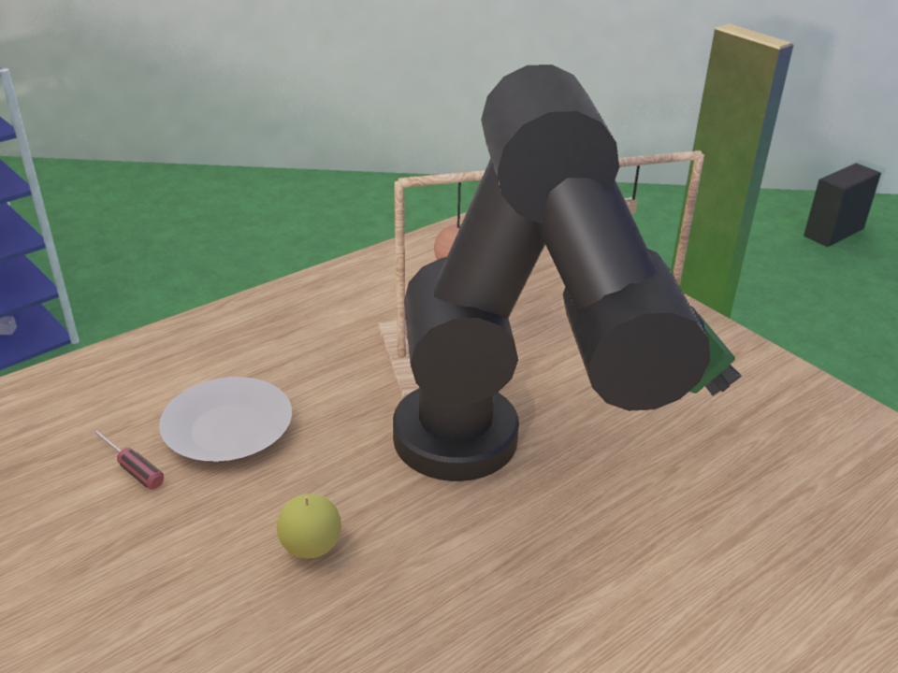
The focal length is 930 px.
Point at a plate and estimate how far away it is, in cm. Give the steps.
Location: (225, 419)
Edge pixels: (160, 429), (291, 408)
Size in the image = √((291 − 160)² + (429 − 408)²) = 133 px
Physical size ≈ 14.7 cm
Distance from the camera = focal length × physical size / size in the image = 930 × 14.7 / 133 = 102.8 cm
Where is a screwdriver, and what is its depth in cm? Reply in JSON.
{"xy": [137, 466], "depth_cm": 99.0}
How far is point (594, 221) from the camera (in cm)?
82.1
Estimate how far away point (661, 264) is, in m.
0.865
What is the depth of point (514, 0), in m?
3.249
